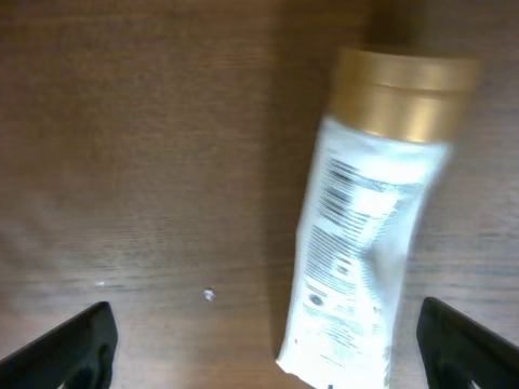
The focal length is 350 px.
sideways move to the gold cap at pixel (401,93) = Right 1.8 inches
the gold cap at pixel (401,93) camera depth = 4.7 inches
wrist frame vert delta from the gripper's centerline to the gold cap at pixel (401,93) = Up 2.0 inches
